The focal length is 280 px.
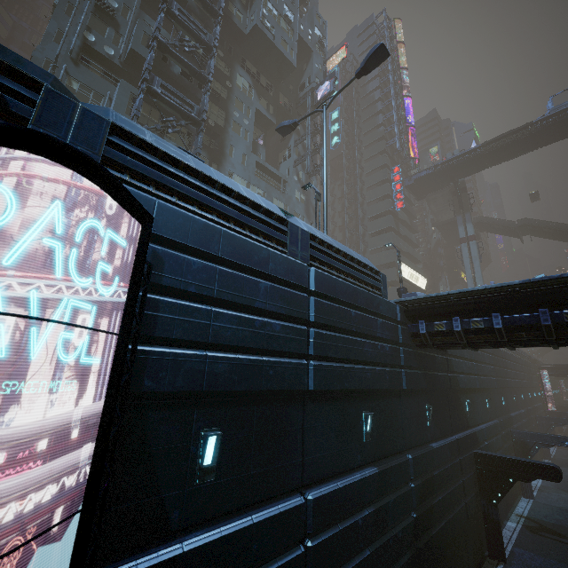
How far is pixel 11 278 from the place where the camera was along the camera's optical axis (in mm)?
3857

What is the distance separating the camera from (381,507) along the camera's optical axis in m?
8.91

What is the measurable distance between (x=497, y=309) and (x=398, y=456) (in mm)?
6686

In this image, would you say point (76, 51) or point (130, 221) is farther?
point (76, 51)

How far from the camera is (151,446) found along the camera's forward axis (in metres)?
4.86

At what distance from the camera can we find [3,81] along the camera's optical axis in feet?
14.7

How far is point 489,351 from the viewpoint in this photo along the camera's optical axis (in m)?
24.3

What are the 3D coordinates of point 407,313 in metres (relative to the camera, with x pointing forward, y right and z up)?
(12.82, 5.59, -1.34)

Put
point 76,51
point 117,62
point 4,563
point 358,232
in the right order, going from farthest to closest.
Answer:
point 358,232 → point 117,62 → point 76,51 → point 4,563

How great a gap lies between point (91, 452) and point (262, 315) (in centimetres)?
421

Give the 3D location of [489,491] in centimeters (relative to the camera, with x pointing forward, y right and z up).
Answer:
(1536, 1111, -1121)

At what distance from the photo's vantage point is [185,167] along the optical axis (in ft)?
21.7

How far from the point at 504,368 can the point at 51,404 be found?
36333 millimetres

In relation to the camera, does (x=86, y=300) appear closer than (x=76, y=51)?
Yes

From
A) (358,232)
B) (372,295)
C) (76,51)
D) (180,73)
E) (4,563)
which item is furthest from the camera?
(358,232)

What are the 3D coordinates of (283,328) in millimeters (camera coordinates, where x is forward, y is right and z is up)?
(7336, -11, -1158)

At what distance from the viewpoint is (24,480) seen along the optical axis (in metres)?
3.73

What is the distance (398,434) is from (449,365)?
7.27 meters

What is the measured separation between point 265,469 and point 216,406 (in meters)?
2.00

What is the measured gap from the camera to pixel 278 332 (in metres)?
7.18

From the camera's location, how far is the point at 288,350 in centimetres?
733

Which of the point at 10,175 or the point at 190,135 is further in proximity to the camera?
the point at 190,135

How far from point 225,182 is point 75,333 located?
505 centimetres
